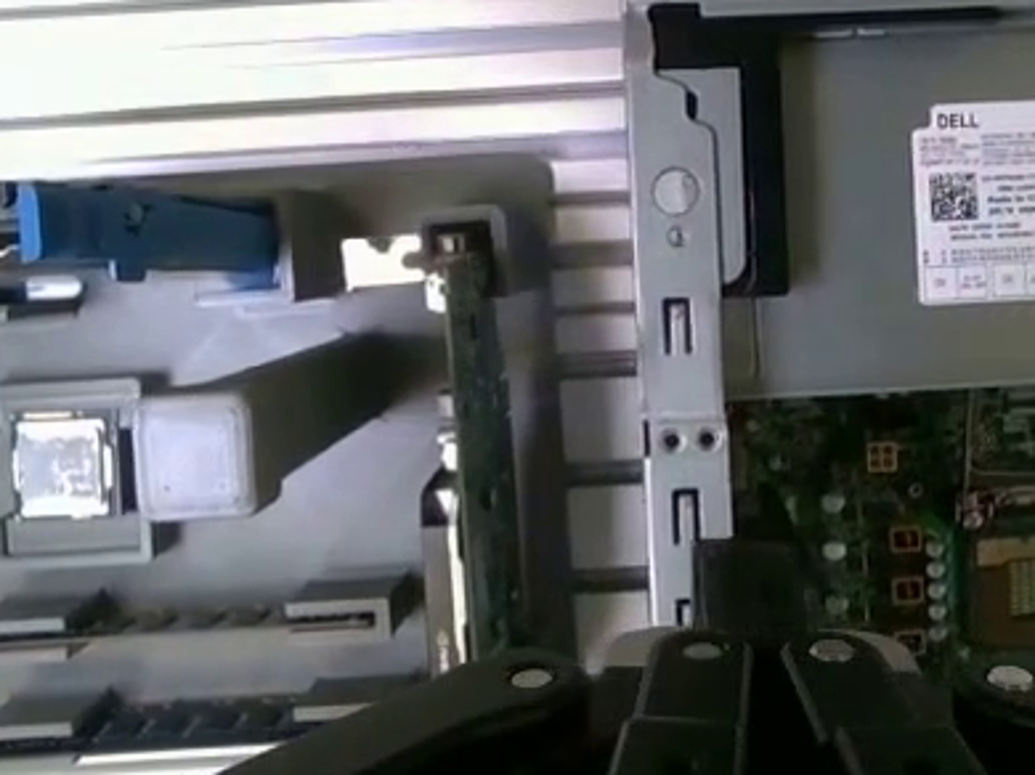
**Please tell me the depth of the small silver chip at (65, 452) as seen from the camera.**
~14.2 in

**What gripper opening do I need for the small silver chip at (65, 452)?**
~1.3 in

